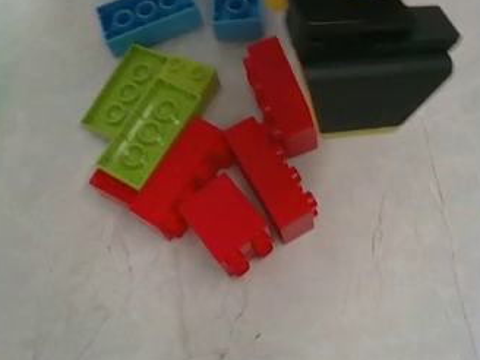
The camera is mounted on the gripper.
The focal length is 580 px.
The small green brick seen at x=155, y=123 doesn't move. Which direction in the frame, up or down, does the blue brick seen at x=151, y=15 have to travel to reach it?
Down
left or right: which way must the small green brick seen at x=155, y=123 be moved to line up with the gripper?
Right
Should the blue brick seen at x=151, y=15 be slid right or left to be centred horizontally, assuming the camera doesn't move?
Right
